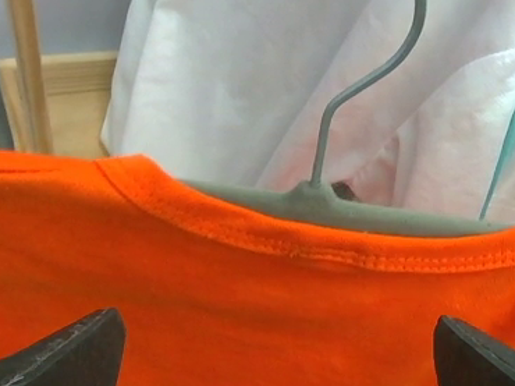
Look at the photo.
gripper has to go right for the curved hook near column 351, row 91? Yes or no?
yes
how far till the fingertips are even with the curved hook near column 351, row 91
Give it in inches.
8.3 in
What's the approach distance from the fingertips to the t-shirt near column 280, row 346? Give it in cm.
4.0 cm
